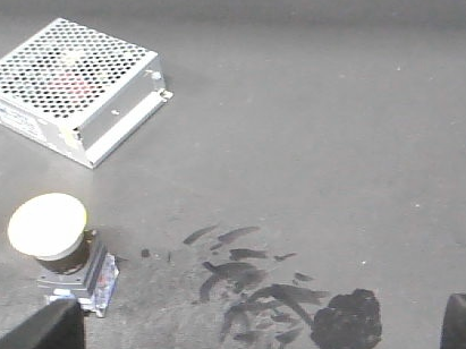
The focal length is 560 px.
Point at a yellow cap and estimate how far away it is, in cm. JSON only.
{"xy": [47, 226], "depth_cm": 29.6}
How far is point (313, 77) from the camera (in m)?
0.476
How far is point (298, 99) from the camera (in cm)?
45.9
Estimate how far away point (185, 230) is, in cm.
38.1
